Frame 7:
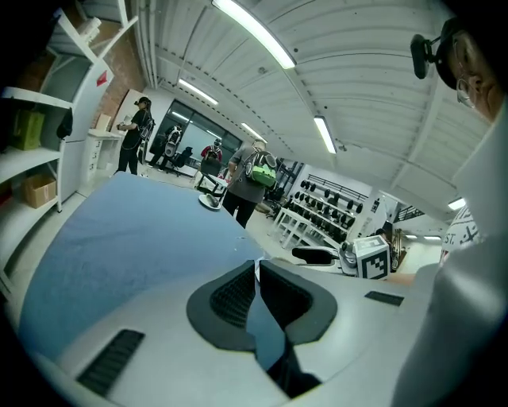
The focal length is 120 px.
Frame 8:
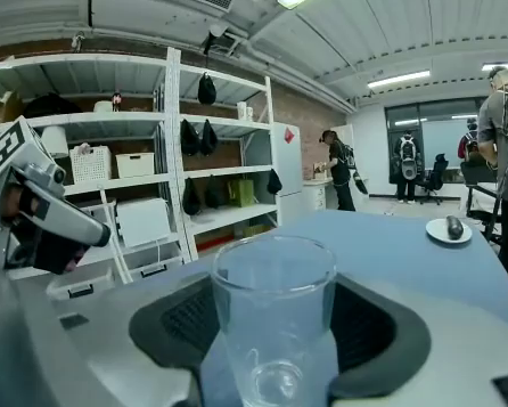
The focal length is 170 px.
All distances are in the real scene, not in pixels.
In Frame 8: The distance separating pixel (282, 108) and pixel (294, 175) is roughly 1.39m.
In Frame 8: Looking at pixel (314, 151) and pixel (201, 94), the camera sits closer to pixel (201, 94).
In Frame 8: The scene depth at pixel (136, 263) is 1.03m.
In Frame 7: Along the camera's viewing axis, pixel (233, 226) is 0.54m out.
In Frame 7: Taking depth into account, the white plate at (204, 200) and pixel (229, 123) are 4.89m apart.
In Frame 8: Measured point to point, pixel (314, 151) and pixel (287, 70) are 1.67m apart.
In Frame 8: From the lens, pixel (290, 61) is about 2.33m away.
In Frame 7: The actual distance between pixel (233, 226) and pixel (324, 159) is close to 4.37m.
